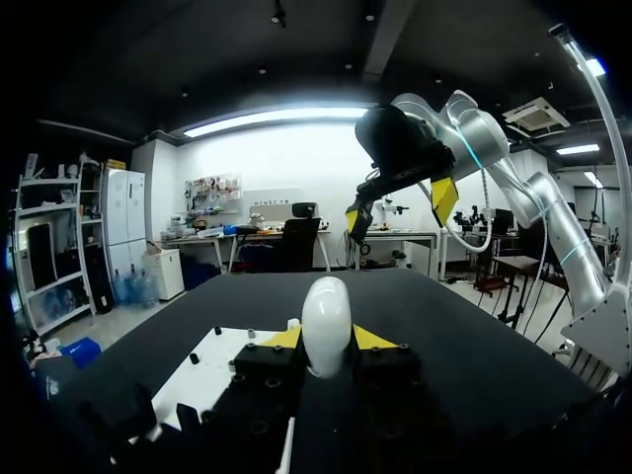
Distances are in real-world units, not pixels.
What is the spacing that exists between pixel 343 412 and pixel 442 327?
9.11 inches

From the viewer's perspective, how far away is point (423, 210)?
2.98 m

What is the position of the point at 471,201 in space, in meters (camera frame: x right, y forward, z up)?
(2.525, 3.051, 0.838)

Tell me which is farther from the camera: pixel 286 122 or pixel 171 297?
pixel 286 122

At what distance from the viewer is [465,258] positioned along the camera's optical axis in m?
3.15

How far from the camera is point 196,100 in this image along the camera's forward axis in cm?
218.0

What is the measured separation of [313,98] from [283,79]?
1.814ft

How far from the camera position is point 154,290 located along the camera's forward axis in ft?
6.14

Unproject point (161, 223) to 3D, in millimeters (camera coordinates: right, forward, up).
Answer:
(-2836, 2633, 420)

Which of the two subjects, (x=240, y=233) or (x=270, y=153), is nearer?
(x=240, y=233)

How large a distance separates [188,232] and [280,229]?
1514mm

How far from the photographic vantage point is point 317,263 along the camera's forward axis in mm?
3165

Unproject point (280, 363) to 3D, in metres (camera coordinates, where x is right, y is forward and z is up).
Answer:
(-0.019, 0.071, -0.045)

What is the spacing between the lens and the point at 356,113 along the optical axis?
246.5 cm

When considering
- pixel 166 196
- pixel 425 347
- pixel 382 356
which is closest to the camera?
pixel 382 356

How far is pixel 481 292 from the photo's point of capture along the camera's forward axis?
2154mm

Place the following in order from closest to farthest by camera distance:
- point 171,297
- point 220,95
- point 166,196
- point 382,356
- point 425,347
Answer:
point 382,356
point 425,347
point 171,297
point 220,95
point 166,196

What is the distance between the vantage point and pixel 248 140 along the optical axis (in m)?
2.90

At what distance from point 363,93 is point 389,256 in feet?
8.31

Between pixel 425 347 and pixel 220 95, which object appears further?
pixel 220 95

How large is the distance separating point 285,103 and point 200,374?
3.26 metres

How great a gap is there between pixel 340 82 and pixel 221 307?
319.3 centimetres

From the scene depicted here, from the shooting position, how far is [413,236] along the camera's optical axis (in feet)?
7.40
